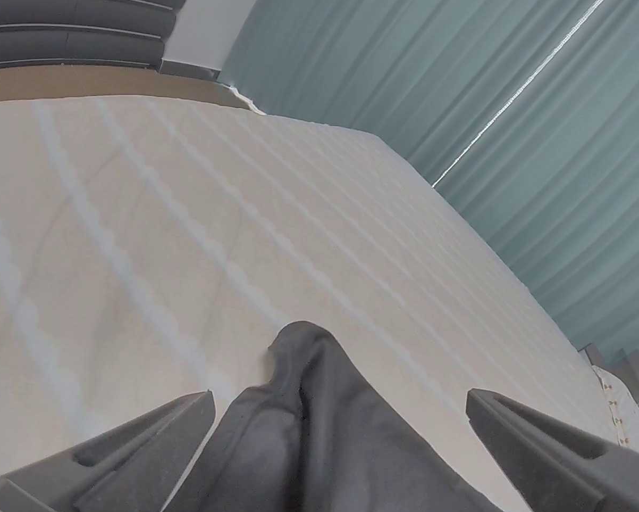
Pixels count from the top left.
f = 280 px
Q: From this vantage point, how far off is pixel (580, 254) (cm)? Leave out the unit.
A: 100.6
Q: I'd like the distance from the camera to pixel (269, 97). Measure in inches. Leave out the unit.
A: 63.9
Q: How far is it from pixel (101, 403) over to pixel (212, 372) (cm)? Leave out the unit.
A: 7.2
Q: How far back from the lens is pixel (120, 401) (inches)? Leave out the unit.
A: 4.9
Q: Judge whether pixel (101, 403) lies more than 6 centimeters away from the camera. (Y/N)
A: Y
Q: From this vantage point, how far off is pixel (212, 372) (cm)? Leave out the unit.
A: 16.8
